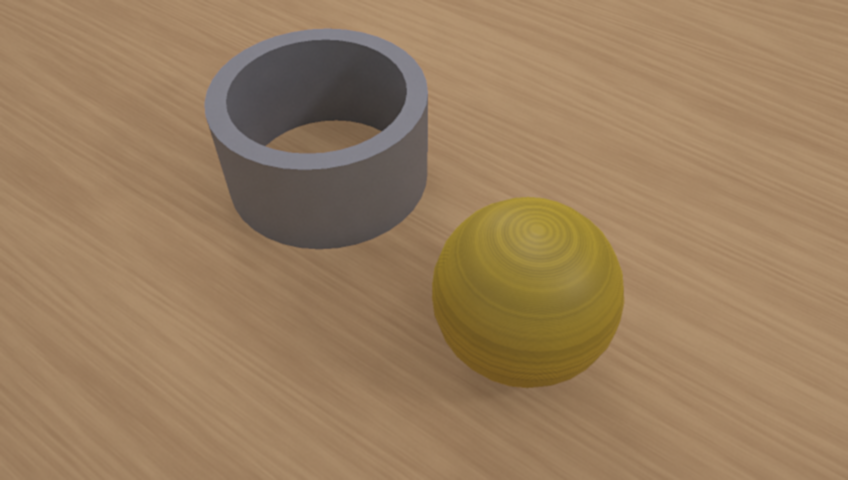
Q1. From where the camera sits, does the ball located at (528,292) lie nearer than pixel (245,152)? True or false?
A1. True

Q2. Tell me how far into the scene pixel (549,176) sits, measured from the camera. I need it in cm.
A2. Roughly 33.0 centimetres

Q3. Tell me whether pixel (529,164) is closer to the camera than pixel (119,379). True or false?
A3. False

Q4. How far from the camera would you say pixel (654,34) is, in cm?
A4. Roughly 40.4 centimetres

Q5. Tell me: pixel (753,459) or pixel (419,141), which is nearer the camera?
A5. Pixel (753,459)

